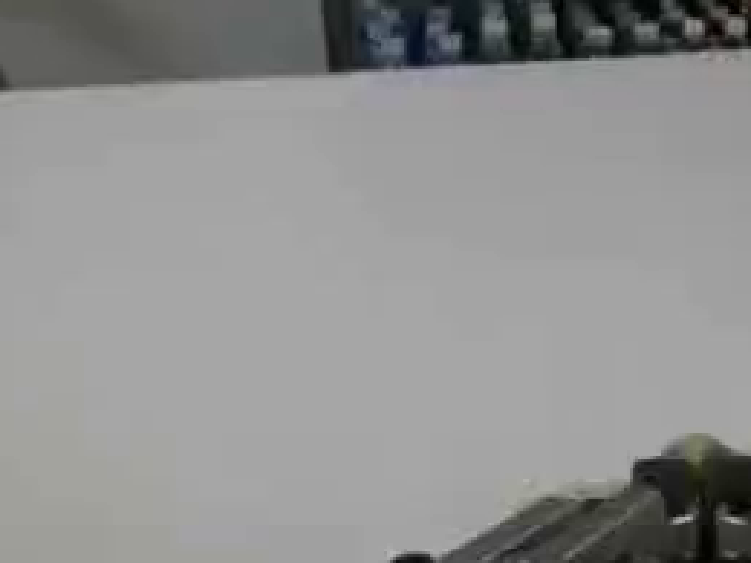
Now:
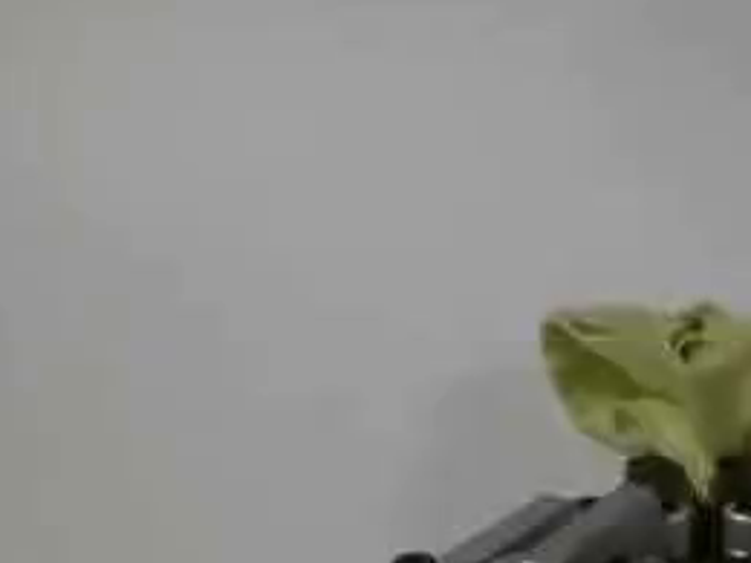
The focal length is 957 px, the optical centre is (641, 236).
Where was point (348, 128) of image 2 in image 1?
[168, 347]
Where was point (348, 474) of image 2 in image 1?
out of view
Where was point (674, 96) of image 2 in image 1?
[501, 237]
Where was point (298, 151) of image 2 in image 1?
[122, 389]
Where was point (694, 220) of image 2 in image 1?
[582, 372]
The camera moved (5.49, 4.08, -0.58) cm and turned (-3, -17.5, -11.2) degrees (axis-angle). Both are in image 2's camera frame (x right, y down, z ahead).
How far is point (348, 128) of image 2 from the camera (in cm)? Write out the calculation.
Match in image 1: (168, 347)
Lens distortion: small
Corrected for the turn = (168, 347) rotated by (3, 17.5, 11.2) degrees = (486, 230)
Parallax in x = 486 − 348 = 138 px
Pixels from centre = 486 − 641 = -155 px
Depth = (focal length × move right − pixels from centre × move ahead) ÷ parallax = (957 × 5.49 − (-155) × (-0.58)) ÷ 138 = (5253.93 − 89.9) ÷ 138 = 5164.03 ÷ 138 = 37.4 cm
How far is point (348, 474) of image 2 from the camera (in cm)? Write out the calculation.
Match in image 1: out of view, so can't triangulate
Depth ≈ 22.8 cm
